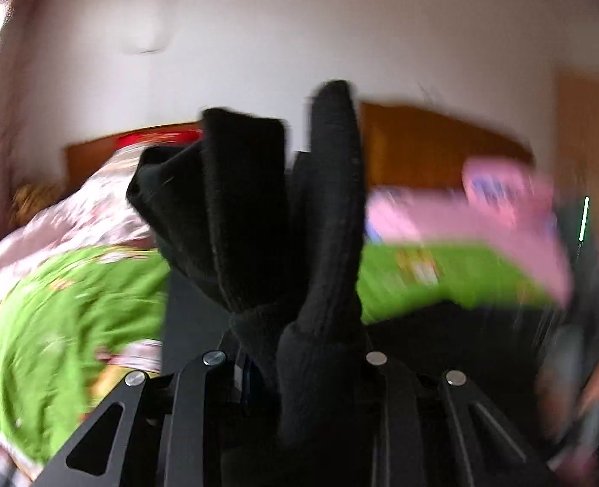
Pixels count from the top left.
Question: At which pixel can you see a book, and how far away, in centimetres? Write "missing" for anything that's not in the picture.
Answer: missing

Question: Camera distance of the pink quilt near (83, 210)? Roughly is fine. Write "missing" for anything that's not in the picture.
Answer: 99 cm

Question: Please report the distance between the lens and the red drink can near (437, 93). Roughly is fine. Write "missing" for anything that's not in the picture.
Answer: missing

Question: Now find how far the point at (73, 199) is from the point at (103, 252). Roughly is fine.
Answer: 100 cm

